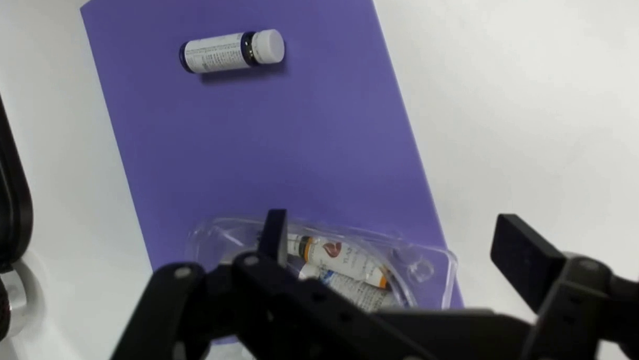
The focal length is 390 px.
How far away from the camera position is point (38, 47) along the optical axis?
1.292ft

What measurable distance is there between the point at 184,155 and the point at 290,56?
0.13 meters

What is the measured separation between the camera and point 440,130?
24.1cm

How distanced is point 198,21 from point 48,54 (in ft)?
0.64

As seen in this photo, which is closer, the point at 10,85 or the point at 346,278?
the point at 346,278

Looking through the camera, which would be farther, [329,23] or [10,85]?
[10,85]

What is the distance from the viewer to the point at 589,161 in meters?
0.21

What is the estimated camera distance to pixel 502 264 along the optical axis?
0.15m

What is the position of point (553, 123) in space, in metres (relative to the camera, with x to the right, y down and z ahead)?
(0.131, -0.032, 0.216)

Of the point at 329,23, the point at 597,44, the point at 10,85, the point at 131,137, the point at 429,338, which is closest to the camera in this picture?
the point at 429,338

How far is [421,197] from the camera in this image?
249 millimetres

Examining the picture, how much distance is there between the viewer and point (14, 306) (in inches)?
15.82

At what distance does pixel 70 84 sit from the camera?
1.245 feet

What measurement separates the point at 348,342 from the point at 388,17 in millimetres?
222

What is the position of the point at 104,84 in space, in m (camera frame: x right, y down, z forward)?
(-0.200, -0.089, 0.359)

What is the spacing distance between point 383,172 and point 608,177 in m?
0.12

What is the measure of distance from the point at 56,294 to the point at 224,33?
347 mm

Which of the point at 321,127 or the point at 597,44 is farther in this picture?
the point at 321,127

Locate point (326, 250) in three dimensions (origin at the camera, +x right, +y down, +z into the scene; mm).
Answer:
(4, 46, 252)

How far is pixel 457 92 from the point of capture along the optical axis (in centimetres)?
23.5

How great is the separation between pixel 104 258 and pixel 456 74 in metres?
0.36

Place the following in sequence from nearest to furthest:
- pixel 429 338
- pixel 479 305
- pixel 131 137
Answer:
pixel 429 338 < pixel 479 305 < pixel 131 137

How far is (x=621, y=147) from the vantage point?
20.5cm
